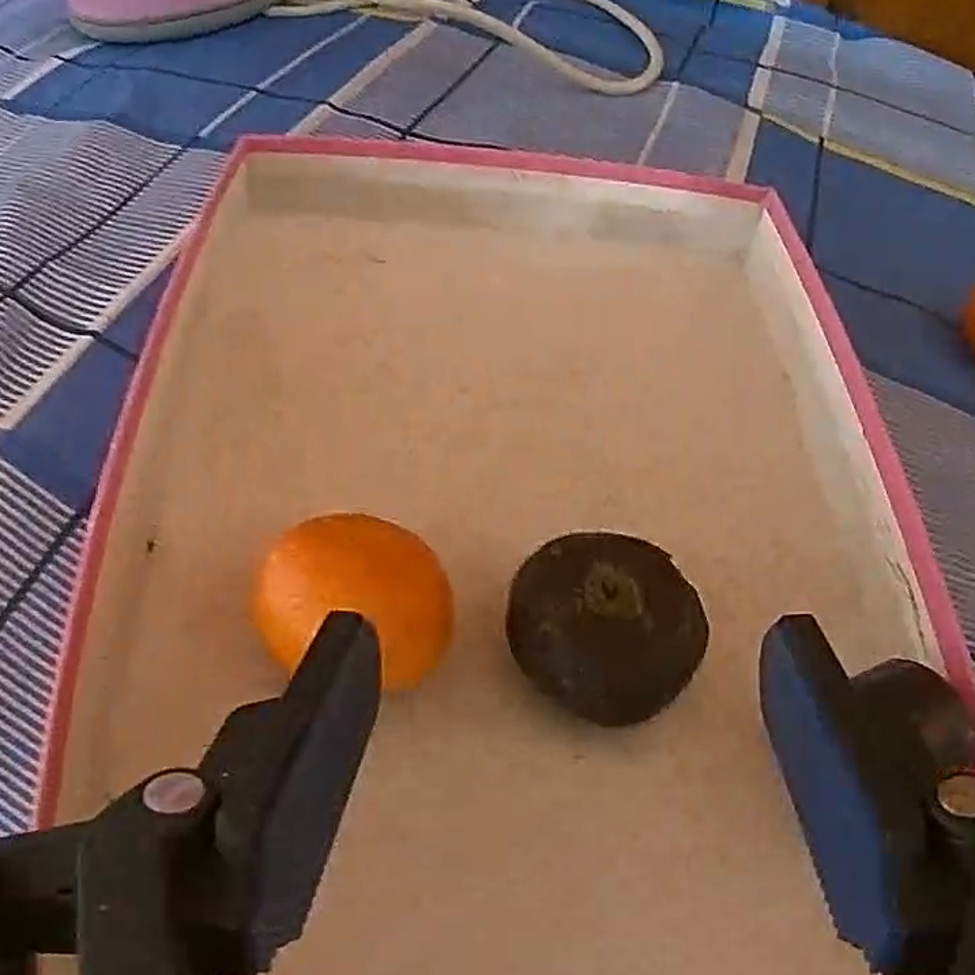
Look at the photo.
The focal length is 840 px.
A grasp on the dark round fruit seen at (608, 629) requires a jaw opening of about 4 centimeters.
